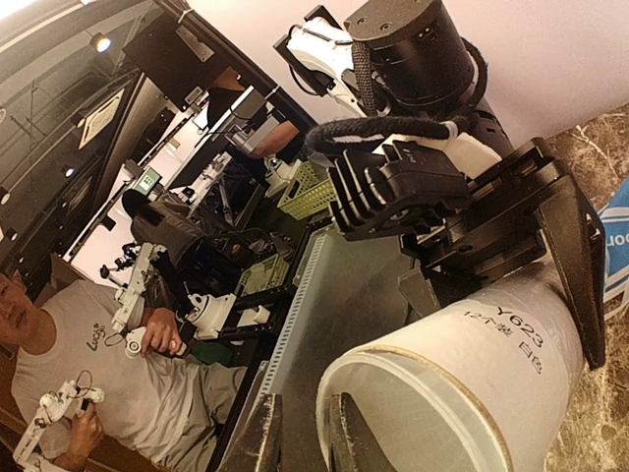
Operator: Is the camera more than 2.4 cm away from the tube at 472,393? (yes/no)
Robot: yes
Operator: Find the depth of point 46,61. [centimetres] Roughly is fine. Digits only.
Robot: 252
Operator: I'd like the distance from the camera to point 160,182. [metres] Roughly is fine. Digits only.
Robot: 3.31
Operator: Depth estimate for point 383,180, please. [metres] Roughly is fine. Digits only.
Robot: 0.10
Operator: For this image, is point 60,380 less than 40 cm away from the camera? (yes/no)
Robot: no
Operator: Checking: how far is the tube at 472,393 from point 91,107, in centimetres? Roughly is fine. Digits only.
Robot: 520
